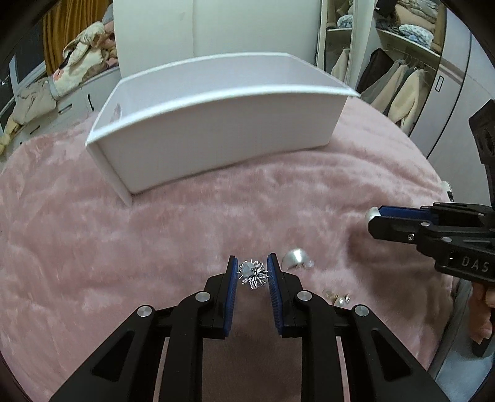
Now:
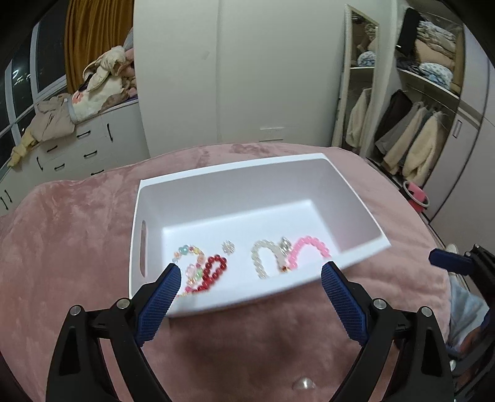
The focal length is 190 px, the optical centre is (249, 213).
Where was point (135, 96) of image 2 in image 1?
[115, 65]
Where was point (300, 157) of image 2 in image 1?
[265, 53]
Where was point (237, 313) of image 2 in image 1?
[205, 176]
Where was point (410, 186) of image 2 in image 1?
hidden
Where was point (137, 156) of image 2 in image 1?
hidden
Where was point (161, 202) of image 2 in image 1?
[137, 96]
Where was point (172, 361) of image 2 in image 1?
[125, 236]
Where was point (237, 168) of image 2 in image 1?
[206, 59]
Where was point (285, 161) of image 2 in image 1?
[250, 54]
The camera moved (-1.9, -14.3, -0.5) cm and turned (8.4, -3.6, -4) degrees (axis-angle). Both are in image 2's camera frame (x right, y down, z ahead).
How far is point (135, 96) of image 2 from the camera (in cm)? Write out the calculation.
In image 1: (115, 65)
Lens distortion: too large to triangulate
Depth ≈ 91.0 cm
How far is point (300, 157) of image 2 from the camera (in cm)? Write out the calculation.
In image 1: (265, 53)
Lens distortion: too large to triangulate
Depth ≈ 27.4 cm
